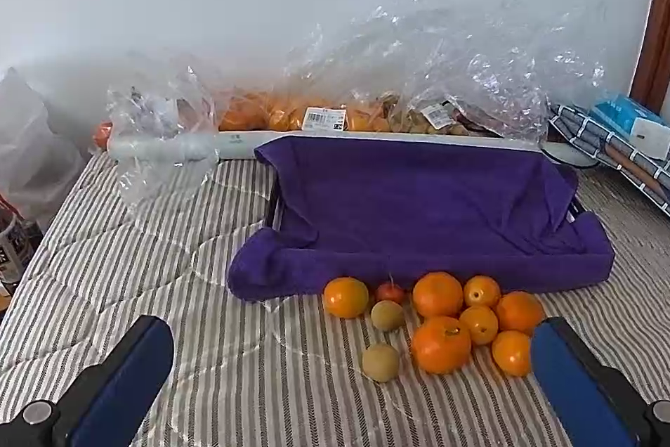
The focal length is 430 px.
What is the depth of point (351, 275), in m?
0.344
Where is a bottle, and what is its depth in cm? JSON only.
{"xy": [2, 236], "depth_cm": 38.3}
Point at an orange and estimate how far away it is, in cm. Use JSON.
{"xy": [439, 344], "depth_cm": 27.8}
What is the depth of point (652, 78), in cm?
68.6
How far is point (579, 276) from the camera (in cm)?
35.8
